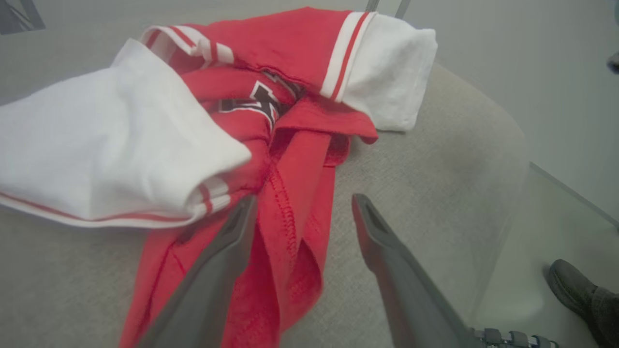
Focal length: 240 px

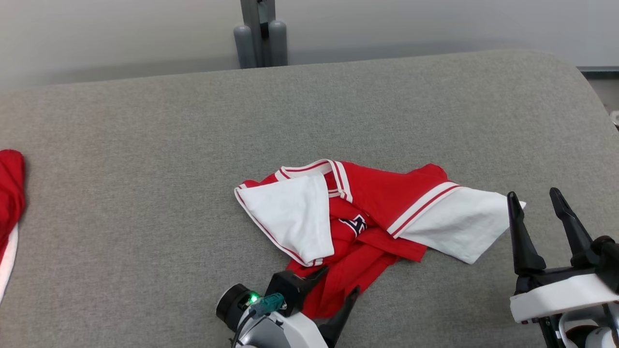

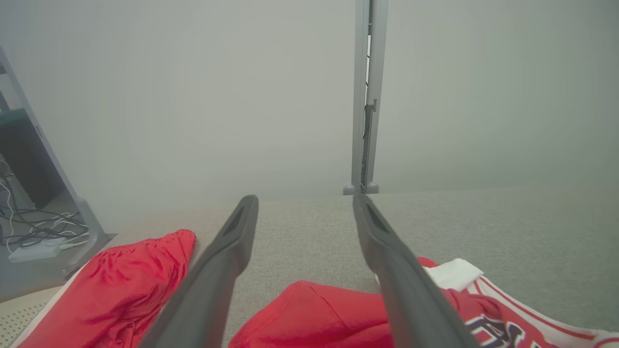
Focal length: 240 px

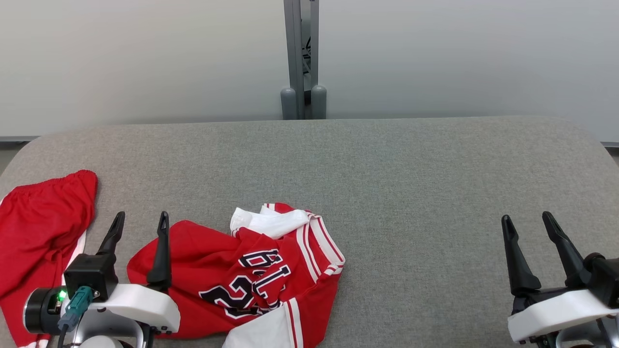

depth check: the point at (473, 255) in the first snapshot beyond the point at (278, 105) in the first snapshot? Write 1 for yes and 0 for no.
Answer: 1
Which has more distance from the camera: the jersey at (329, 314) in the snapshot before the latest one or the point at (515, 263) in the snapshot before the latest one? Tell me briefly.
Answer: Looks like the point at (515, 263) in the snapshot before the latest one.
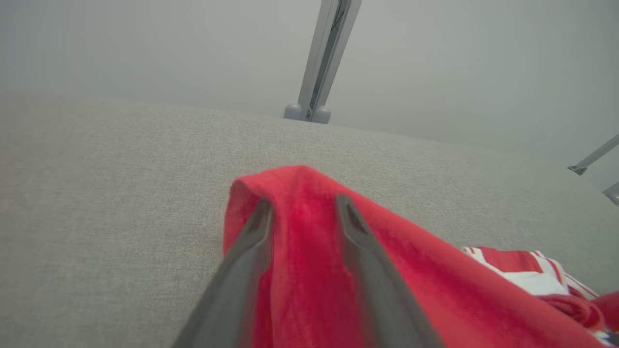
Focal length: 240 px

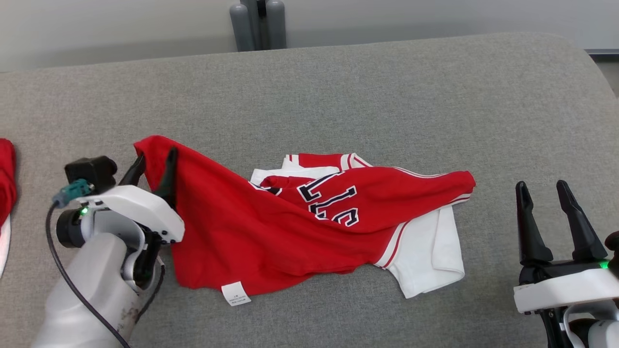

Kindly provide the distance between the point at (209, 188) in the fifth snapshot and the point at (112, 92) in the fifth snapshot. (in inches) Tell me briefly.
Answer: Looks like 20.2in.
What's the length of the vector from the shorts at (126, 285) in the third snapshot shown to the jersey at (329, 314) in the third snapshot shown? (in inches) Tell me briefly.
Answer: Roughly 9.0in in a straight line.
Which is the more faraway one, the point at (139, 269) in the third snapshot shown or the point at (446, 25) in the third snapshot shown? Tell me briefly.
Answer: I'd go with the point at (446, 25) in the third snapshot shown.
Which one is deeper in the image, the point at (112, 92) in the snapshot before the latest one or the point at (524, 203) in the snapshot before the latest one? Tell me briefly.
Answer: It would be the point at (112, 92) in the snapshot before the latest one.
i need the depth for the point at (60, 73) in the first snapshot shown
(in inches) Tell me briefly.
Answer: That's 7.3in.
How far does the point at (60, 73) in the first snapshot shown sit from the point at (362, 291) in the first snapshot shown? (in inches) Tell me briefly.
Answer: They're about 11.4in apart.
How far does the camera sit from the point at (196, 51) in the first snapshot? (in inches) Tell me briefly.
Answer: Depth: 5.4in.
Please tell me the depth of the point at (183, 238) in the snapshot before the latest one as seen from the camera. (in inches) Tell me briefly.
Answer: Roughly 6.0in from the viewpoint.
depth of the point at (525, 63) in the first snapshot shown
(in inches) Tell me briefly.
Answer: Maybe 25.9in.
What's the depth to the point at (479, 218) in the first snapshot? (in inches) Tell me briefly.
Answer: That's 8.4in.
